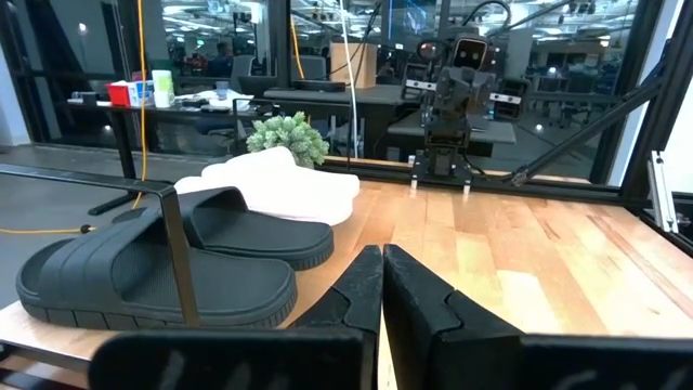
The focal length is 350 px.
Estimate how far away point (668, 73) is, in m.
0.592
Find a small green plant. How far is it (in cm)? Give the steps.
Pixel: (287, 131)
Endpoints: (253, 125), (328, 146)
Apparent size = √((328 - 253)² + (146 - 125)²) = 78 px
Real size ≈ 14.9 cm
Depth = focal length × real size / apparent size = 350 × 14.9 / 78 = 66.9 cm
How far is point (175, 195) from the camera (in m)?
0.184
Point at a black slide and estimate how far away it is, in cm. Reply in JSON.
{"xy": [94, 282], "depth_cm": 25.5}
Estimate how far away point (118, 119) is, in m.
2.616
